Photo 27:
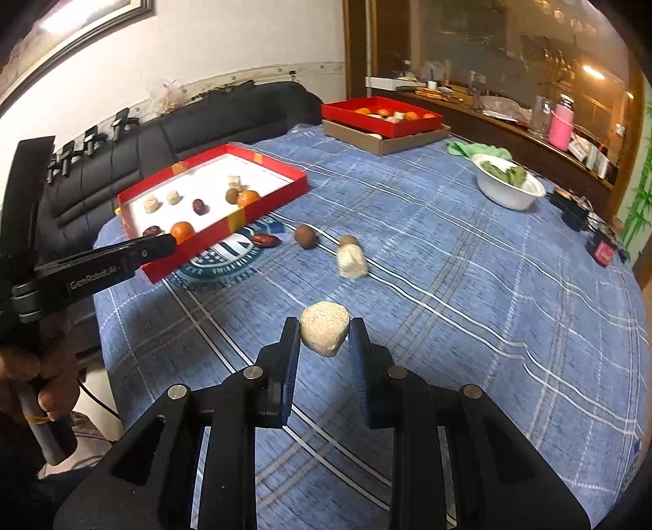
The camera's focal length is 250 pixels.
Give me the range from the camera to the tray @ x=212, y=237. 28.2 centimetres
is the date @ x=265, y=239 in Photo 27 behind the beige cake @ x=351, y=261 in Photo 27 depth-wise yes
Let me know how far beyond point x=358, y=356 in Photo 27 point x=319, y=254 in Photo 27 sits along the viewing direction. 17.8 centimetres
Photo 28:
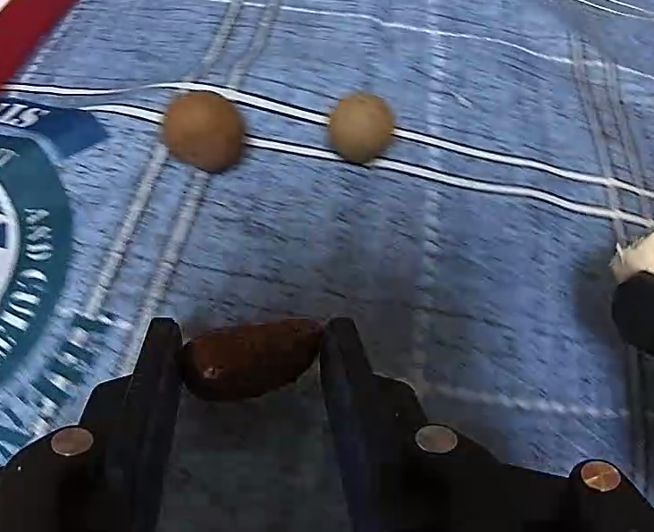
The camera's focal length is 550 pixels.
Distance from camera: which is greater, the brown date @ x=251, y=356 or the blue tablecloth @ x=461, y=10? the blue tablecloth
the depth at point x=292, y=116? 17.8 centimetres
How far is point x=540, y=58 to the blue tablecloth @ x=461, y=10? 4.3 centimetres
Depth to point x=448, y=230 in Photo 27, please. 29.1 centimetres
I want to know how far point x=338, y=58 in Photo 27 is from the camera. 128.4 centimetres
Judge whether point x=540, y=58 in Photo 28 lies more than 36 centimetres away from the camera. no
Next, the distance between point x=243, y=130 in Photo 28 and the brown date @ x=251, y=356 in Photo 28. 7.6 centimetres
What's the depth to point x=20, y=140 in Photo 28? 15.6 centimetres
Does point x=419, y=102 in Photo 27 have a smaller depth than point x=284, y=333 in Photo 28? no
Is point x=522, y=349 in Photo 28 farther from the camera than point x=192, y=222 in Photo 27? no
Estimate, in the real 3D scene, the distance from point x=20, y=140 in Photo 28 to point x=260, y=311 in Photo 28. 9.8 centimetres
